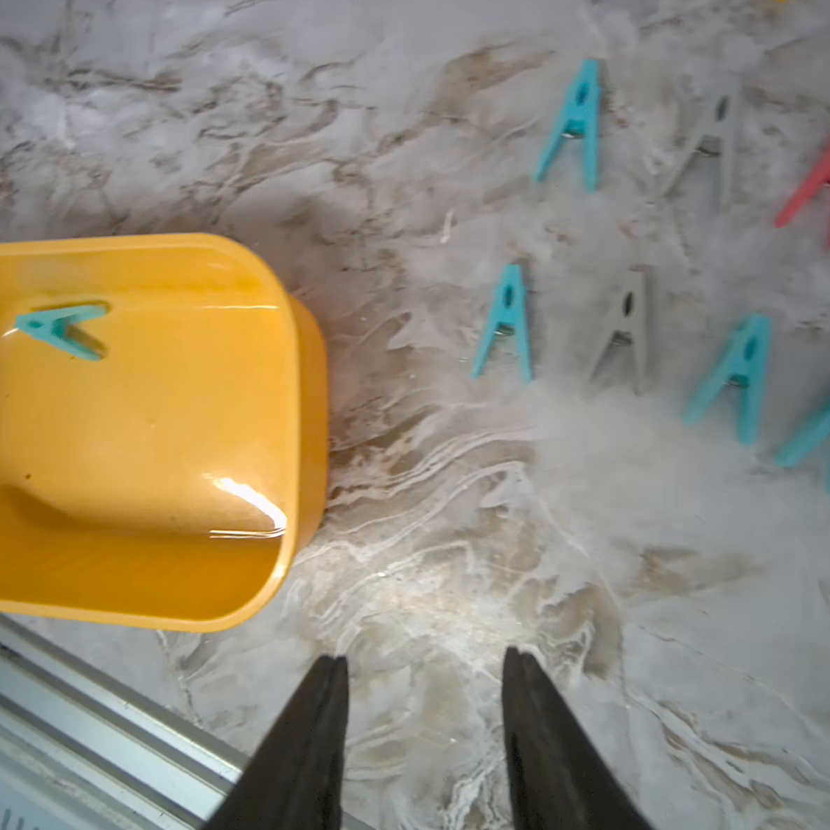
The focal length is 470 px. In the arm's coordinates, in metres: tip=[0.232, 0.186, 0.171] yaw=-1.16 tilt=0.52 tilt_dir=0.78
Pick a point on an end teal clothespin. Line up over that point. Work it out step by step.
End teal clothespin: at (579, 120)
Going straight down, the gripper lands at: (491, 518)
Error right in the image ≈ 0.044 m
Error up in the image ≈ 0.183 m
Image right, in the arm's axes = (cos(yaw), sin(yaw)) = (cos(-1.16), sin(-1.16)) = (0.399, -0.917)
Image up, in the arm's axes = (-sin(yaw), cos(yaw)) = (0.917, 0.399)
Move = error right · image right + error up · image up = 0.044 · (0.399, -0.917) + 0.183 · (0.917, 0.399) = (0.185, 0.033) m
Goal = tip + move = (0.232, 0.186) + (0.185, 0.033) = (0.417, 0.219) m
Distance to move = √(0.185² + 0.033²) = 0.188 m
Lined up to begin with (within 0.02 m)? 0.188 ≥ 0.02, so no
